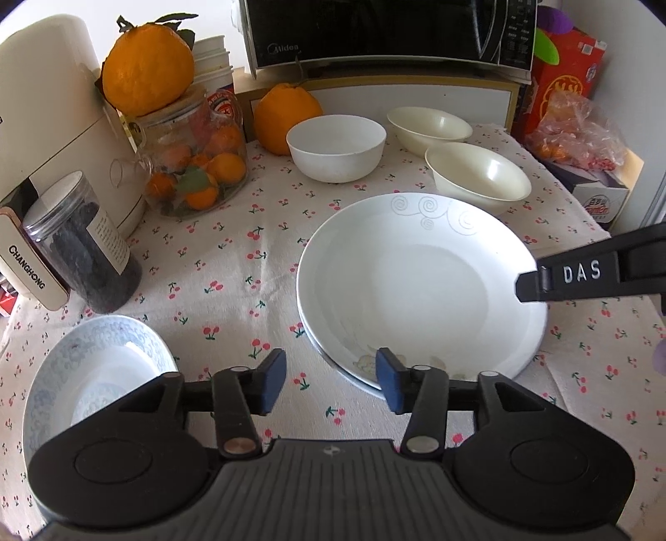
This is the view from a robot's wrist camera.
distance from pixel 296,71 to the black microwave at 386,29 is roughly 161 millimeters
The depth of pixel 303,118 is 323 millimeters.
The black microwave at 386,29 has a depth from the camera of 290 millimeters.
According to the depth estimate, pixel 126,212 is 268 millimeters from the camera.
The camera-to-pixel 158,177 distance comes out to 263 millimeters.
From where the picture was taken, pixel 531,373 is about 168 millimeters away.
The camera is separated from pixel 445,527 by 36 millimeters.
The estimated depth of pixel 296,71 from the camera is 393 millimeters.
